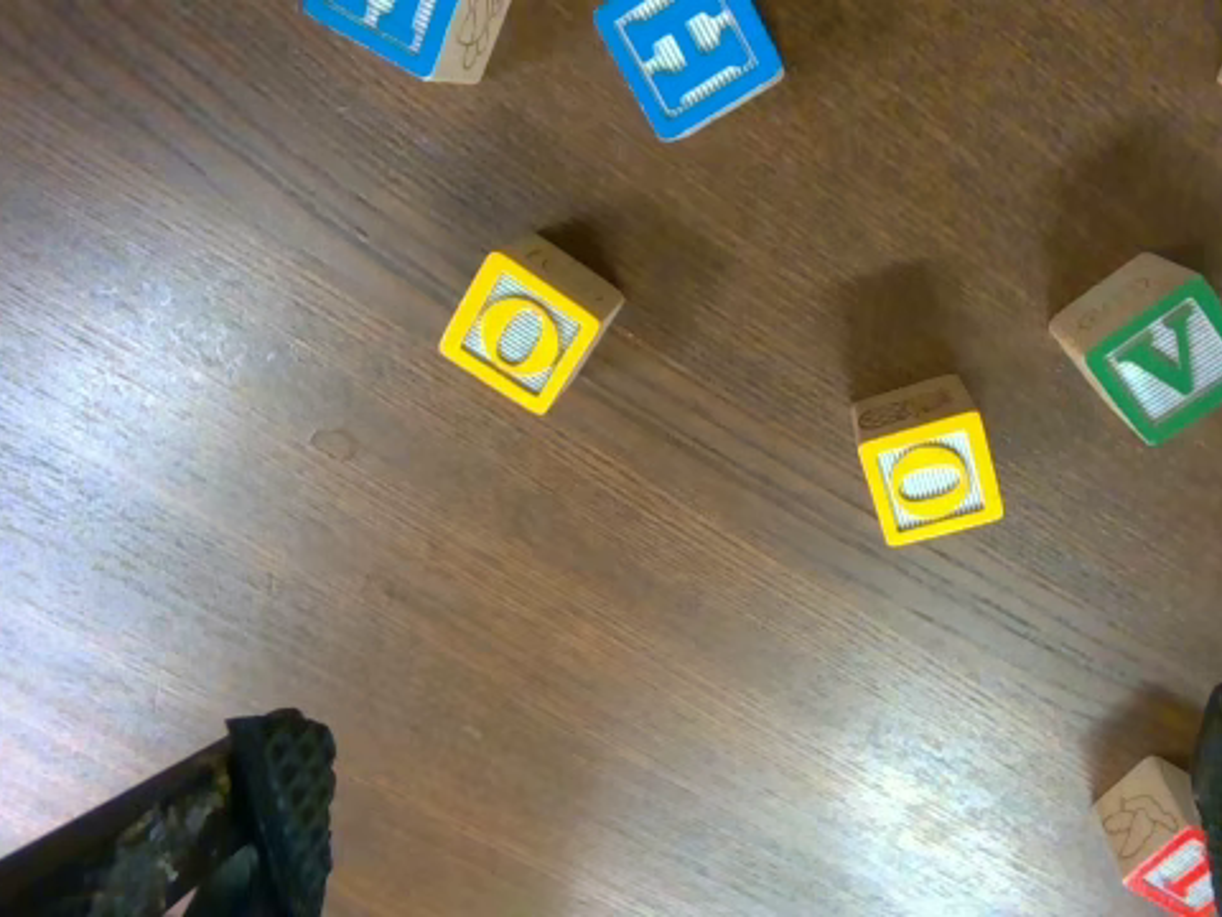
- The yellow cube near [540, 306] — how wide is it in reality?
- That'd be about 0.031 m.
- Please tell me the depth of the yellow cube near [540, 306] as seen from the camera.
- Estimated at 0.194 m.
